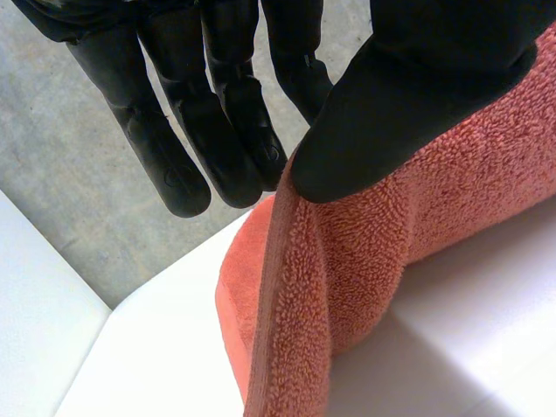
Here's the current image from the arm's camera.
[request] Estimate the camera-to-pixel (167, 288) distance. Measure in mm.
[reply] 530
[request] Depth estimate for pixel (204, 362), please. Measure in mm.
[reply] 283
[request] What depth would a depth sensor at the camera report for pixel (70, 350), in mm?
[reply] 460
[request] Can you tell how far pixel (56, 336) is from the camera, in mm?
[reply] 455
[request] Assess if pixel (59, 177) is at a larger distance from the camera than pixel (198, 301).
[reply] Yes.
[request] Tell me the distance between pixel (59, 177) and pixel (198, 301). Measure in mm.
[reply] 363
